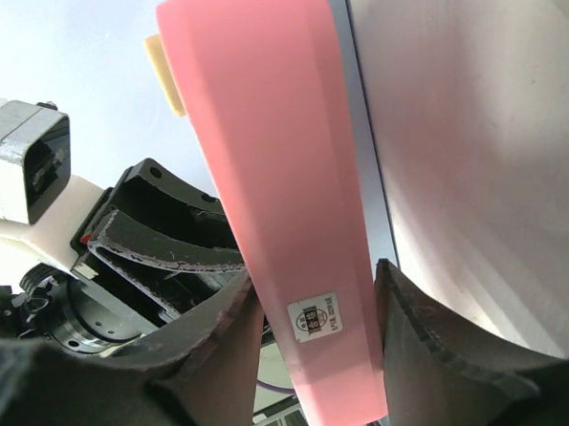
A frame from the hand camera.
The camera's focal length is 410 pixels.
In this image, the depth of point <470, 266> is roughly 133 millimetres.
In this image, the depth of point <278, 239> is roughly 101 millimetres.
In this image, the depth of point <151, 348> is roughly 76 millimetres.
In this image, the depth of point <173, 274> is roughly 216 millimetres.
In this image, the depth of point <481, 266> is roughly 125 millimetres.
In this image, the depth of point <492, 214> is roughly 107 millimetres.
